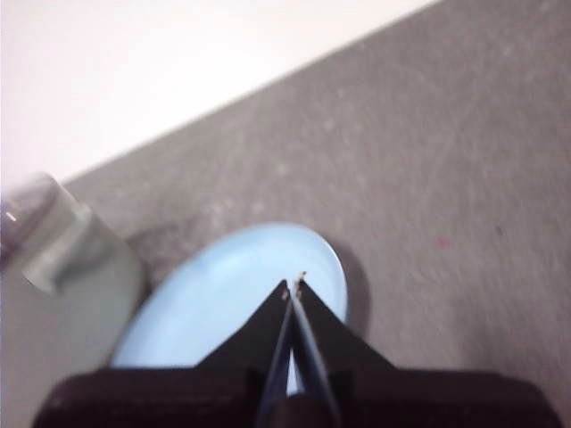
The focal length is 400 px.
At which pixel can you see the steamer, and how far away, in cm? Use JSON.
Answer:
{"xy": [62, 285], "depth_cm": 29.7}

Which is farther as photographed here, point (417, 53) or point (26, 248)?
point (417, 53)

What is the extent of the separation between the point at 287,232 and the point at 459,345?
16.3cm

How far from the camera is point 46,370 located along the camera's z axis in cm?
28.8

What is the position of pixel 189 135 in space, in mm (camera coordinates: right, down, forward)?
(-191, -144, 747)

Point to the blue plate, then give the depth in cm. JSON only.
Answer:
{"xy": [206, 304], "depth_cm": 35.4}

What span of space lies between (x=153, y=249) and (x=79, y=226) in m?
0.19

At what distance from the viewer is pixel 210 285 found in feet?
1.20

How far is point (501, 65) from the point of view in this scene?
41.7 cm

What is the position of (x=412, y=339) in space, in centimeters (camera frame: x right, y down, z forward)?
(7.3, 7.7, 24.5)

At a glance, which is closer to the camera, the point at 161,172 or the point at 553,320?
the point at 553,320

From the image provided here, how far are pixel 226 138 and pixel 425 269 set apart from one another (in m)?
0.45

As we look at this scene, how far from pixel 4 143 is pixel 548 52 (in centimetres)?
101.1

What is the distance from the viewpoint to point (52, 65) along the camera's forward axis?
77.0cm

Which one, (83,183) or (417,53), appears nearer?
(417,53)

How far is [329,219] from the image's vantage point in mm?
366

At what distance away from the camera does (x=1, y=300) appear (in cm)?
27.0

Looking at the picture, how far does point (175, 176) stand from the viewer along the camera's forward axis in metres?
0.63

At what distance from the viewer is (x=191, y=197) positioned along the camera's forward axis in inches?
21.34
